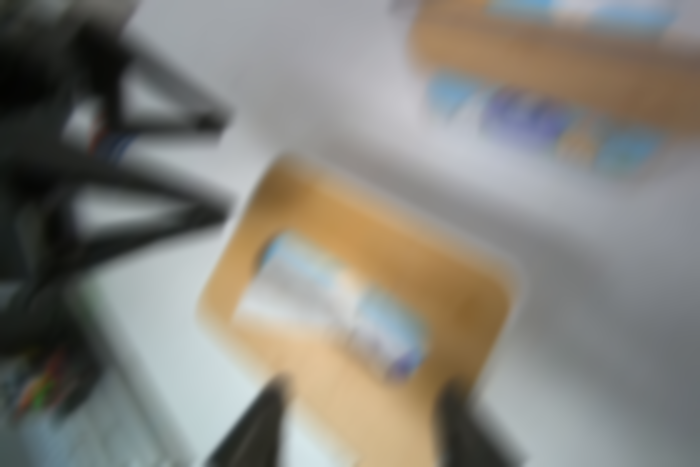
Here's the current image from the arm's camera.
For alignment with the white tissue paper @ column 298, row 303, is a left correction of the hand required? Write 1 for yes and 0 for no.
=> 1
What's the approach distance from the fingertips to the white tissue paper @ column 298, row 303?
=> approx. 6.5 cm
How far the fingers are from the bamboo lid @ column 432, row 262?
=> approx. 7.9 cm
